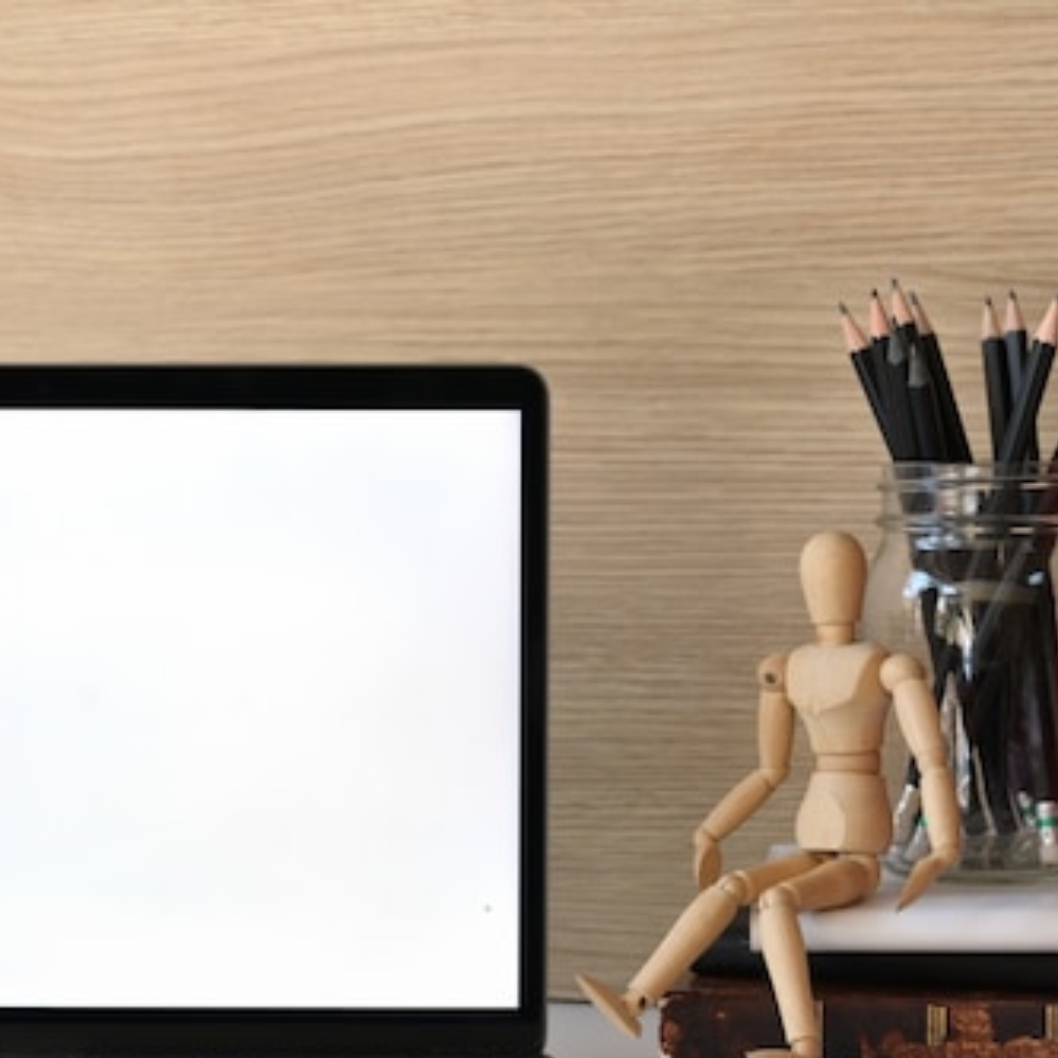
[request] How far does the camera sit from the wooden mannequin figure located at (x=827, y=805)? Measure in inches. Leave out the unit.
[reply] 48.3
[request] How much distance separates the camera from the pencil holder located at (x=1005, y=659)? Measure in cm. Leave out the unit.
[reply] 123.9
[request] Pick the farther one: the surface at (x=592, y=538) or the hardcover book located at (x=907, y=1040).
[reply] surface at (x=592, y=538)
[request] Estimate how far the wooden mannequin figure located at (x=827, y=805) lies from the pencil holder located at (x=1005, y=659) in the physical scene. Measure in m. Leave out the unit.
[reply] 0.074
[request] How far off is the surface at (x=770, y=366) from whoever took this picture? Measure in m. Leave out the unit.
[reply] 1.351
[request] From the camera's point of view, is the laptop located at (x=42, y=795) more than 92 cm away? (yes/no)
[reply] Yes
